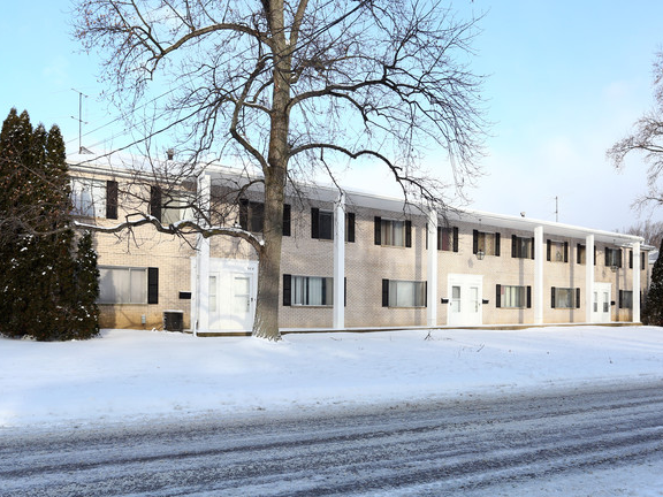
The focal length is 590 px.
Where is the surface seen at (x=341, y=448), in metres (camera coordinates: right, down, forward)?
(0.11, 2.19, 6.46)

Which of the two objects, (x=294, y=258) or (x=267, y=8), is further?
(x=294, y=258)

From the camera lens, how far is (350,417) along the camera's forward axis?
8.52m

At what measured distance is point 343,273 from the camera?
81.7 feet

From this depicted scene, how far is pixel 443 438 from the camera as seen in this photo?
702 centimetres

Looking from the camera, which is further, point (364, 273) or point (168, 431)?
point (364, 273)

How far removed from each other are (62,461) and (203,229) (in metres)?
10.2

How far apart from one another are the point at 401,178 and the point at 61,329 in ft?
34.8

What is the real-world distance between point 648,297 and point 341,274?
1114 inches

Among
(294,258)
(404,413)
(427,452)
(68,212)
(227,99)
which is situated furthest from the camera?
(294,258)

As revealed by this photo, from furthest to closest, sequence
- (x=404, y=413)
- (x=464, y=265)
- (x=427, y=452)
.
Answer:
(x=464, y=265)
(x=404, y=413)
(x=427, y=452)

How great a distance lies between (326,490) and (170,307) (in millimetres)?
17800

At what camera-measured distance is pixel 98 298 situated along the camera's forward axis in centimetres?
1944

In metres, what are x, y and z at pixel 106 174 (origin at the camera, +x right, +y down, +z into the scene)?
(-7.74, -2.55, 20.28)

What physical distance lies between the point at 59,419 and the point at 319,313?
1747 centimetres

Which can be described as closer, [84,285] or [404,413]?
[404,413]

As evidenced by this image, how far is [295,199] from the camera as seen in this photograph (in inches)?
903

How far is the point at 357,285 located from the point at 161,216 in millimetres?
9379

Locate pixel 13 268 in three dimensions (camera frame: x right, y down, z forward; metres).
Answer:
(-9.05, 0.57, 16.78)

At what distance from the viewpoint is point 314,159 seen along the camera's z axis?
56.6ft

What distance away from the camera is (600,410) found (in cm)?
939

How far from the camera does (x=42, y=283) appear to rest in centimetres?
1670

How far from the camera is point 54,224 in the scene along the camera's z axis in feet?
56.5
